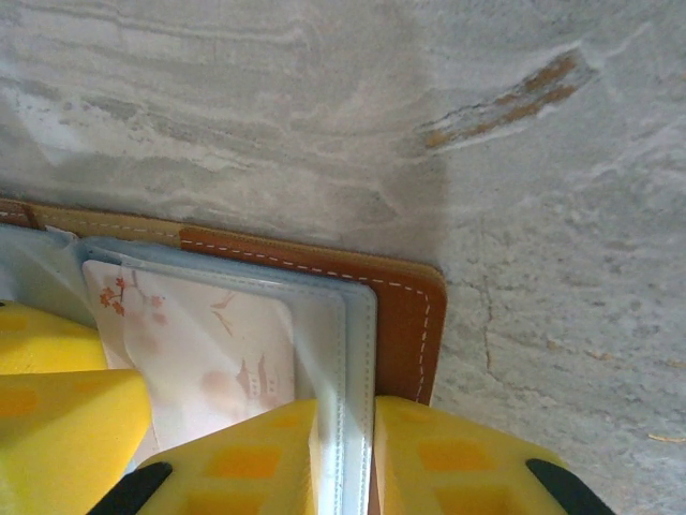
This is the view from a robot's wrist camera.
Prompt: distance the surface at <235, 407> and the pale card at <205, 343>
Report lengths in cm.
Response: roughly 1.8 cm

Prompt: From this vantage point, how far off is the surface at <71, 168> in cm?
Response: Estimated at 9.7 cm.

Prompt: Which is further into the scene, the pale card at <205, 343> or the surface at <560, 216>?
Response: It's the pale card at <205, 343>.

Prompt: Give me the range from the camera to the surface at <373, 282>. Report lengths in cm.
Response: I'd say 7.9 cm.

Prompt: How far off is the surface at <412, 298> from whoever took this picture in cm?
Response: Around 7.8 cm.

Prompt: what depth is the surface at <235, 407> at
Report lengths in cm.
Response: It's about 9.8 cm away.

